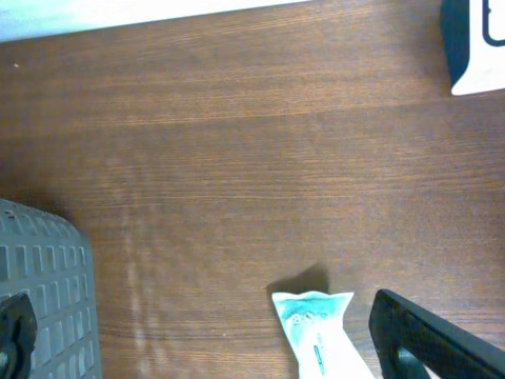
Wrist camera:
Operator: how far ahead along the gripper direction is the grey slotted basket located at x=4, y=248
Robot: 14.6 cm ahead.
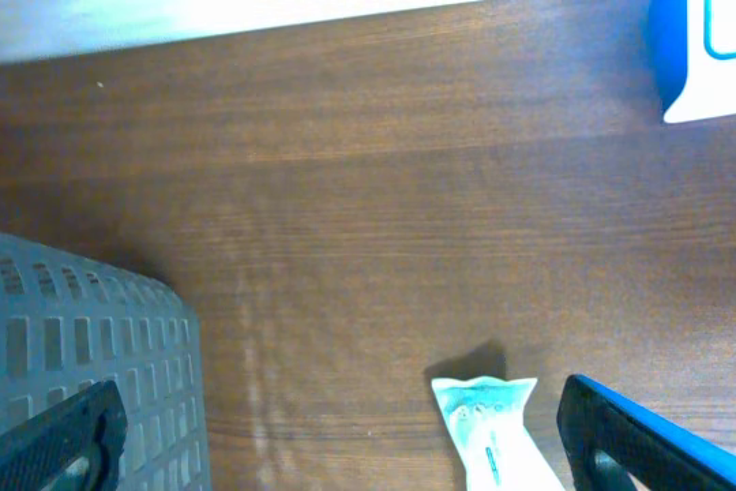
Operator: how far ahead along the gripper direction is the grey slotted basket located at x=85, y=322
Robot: 14.6 cm ahead.
